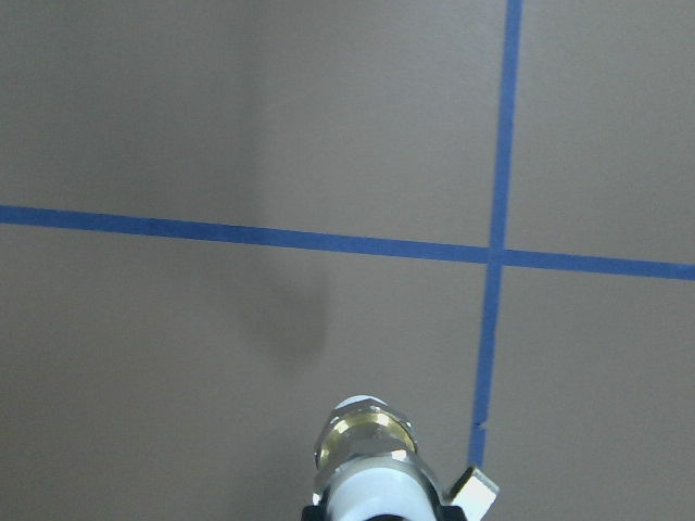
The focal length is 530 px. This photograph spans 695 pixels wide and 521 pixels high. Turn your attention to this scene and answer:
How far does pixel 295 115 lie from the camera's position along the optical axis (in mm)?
320

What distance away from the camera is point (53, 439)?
0.300m

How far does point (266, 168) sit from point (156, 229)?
73mm

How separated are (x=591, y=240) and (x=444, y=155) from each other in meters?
0.110

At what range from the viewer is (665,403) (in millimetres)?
350

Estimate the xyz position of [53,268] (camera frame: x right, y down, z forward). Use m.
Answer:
(-0.194, 0.006, 0.301)

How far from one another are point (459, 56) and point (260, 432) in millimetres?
261

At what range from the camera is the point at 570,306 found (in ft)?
1.121

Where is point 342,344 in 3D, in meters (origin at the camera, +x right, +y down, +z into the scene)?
(-0.030, 0.052, 0.322)

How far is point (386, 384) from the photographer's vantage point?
0.325 m

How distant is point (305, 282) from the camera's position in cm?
32.0

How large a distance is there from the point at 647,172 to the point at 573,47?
0.312 feet

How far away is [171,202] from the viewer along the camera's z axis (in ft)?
1.016

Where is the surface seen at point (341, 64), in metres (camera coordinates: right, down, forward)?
(-0.031, -0.119, 0.324)

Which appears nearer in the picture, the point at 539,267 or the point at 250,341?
the point at 250,341

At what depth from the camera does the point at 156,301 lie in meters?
0.308

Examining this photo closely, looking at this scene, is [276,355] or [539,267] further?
[539,267]

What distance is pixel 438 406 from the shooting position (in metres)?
0.329

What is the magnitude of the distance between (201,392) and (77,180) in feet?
0.464

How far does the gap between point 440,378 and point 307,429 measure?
3.38 inches
